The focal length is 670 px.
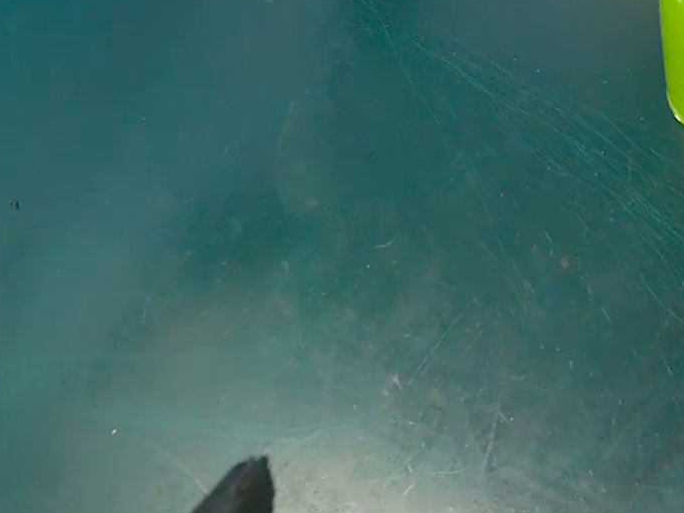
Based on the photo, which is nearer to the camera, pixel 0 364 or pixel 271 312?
pixel 271 312

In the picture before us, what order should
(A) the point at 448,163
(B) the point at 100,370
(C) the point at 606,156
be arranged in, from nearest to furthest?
(C) the point at 606,156 → (A) the point at 448,163 → (B) the point at 100,370

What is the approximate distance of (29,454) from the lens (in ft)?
1.671

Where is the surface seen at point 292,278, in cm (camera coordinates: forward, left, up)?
(45.0, 2.6, -0.9)

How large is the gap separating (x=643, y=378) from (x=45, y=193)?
426 mm

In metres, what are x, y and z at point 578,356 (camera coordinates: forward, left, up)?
(0.368, -0.131, -0.051)

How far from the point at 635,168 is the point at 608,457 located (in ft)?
0.481

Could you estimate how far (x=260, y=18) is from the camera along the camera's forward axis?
0.494 m

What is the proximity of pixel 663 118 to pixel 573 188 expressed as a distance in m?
0.067

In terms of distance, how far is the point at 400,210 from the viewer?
0.426 meters

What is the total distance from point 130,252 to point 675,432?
359 millimetres

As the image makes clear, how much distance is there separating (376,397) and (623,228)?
0.168 metres

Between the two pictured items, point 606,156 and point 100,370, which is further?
point 100,370

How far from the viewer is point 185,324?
477 mm

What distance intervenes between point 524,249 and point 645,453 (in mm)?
118

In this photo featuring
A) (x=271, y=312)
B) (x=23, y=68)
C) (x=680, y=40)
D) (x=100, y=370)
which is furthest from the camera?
(x=23, y=68)

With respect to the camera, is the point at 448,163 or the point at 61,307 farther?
the point at 61,307

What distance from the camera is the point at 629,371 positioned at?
1.167 ft

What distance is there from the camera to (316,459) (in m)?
0.426

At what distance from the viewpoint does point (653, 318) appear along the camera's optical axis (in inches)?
13.89

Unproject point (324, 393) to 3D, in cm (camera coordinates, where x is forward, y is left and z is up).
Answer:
(43.0, 0.5, -7.1)

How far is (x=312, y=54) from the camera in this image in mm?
470

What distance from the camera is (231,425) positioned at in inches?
17.79
